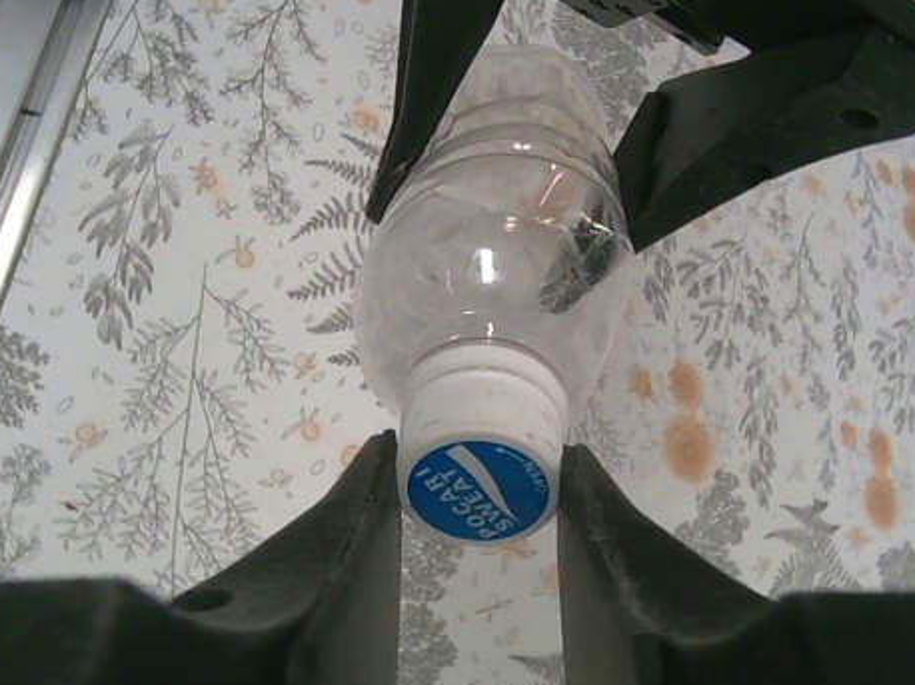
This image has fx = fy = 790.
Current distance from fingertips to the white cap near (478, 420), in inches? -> Close to 0.9 inches.
